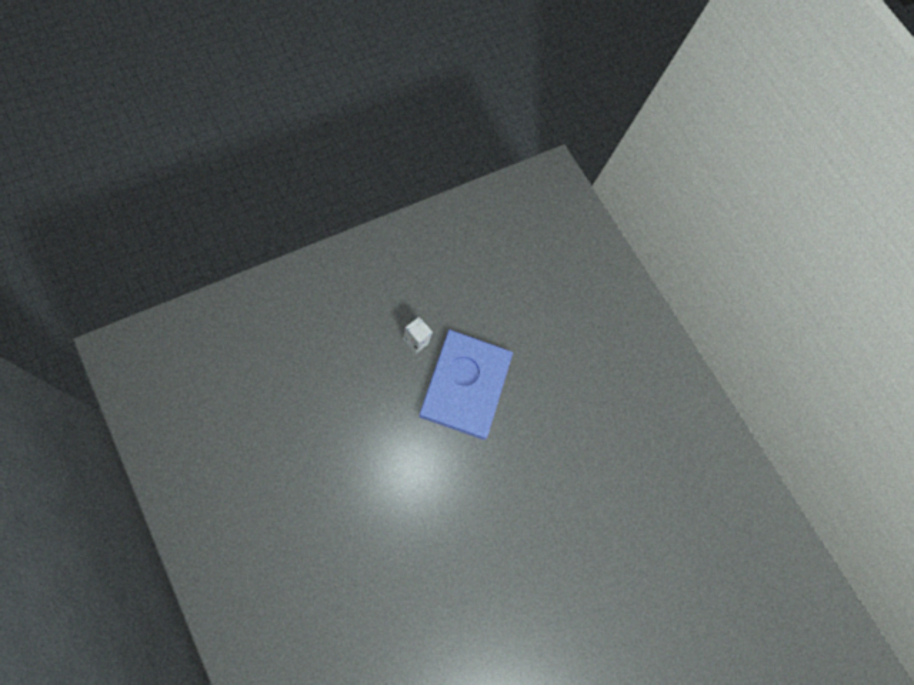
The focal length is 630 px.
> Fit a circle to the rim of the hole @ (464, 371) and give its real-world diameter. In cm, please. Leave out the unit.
4.2
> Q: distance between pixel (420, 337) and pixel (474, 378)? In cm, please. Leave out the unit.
9.9
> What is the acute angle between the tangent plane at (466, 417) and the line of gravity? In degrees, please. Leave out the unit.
90
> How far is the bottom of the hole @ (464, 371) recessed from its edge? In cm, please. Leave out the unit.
0.9
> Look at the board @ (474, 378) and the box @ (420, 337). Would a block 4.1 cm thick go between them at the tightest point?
nope
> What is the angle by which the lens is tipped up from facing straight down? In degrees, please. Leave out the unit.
20
